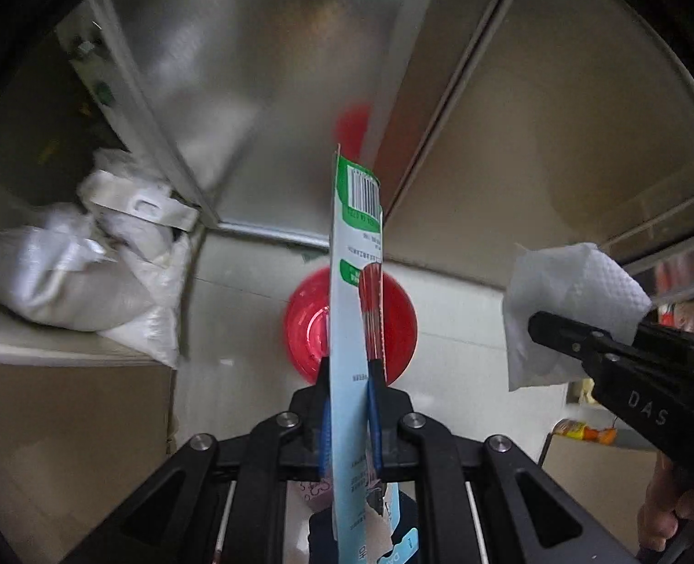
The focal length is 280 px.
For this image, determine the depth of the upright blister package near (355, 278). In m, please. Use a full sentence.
The upright blister package near (355, 278) lies at roughly 0.110 m from the camera.
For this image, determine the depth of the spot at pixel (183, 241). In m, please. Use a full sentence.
The spot at pixel (183, 241) lies at roughly 0.542 m from the camera.
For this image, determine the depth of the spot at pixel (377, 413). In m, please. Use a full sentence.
The spot at pixel (377, 413) lies at roughly 0.081 m from the camera.
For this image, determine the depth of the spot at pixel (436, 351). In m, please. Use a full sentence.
The spot at pixel (436, 351) lies at roughly 0.668 m from the camera.
